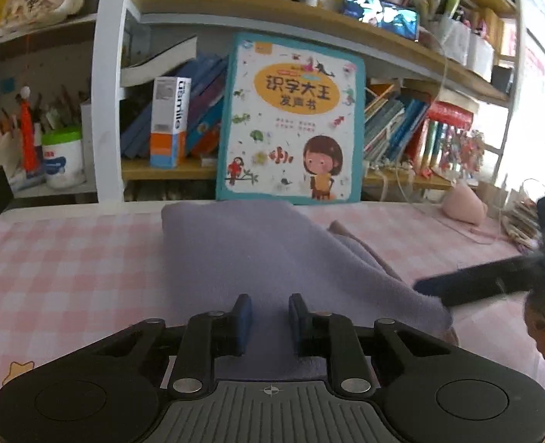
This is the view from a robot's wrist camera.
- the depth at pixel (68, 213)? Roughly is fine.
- I'd estimate 34 cm.
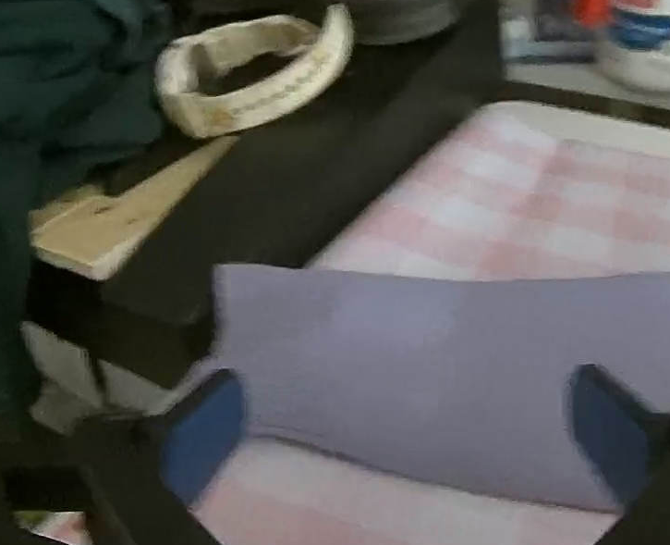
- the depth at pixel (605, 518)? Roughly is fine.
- I'd estimate 17 cm.
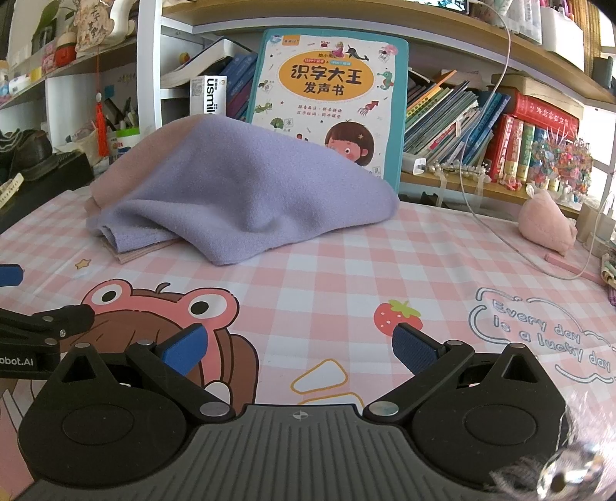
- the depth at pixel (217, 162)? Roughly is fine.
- I'd estimate 29 cm.
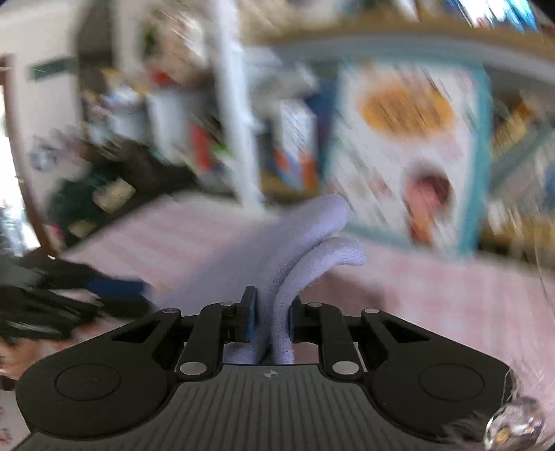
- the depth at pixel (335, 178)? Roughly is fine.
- I'd estimate 39 cm.
